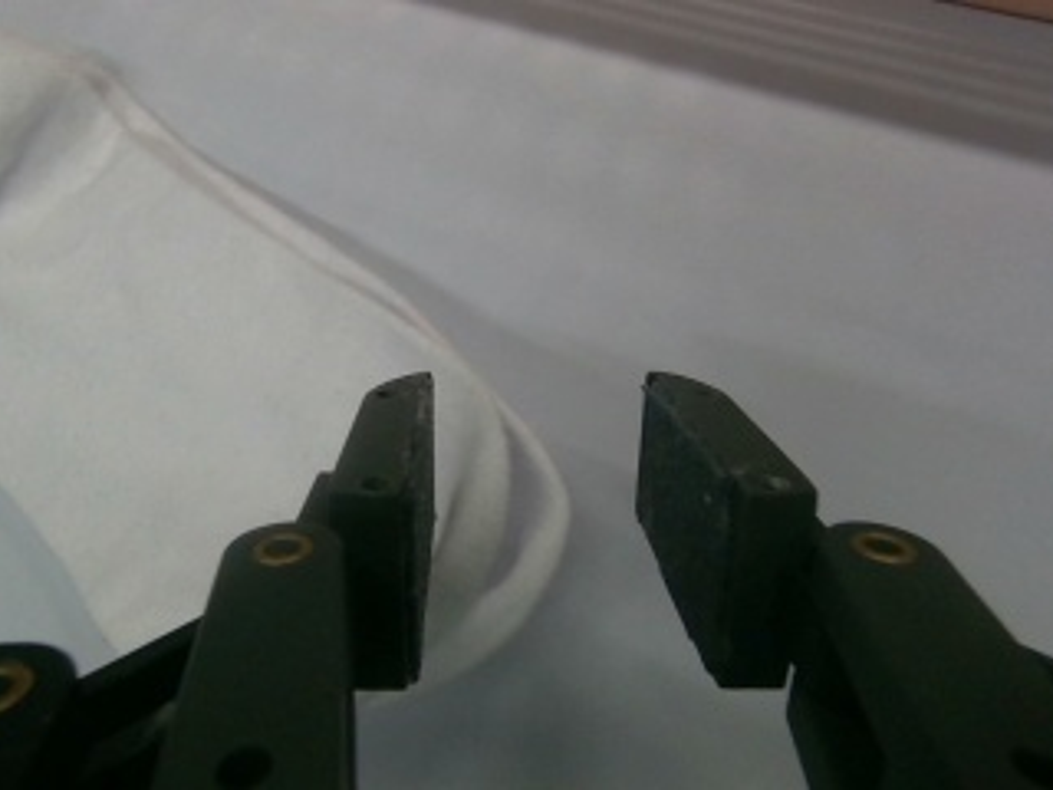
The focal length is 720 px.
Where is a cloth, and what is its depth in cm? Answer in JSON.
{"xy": [143, 340], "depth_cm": 16.3}
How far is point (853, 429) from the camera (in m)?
0.128
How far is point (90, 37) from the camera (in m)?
0.197
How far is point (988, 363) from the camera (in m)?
0.126
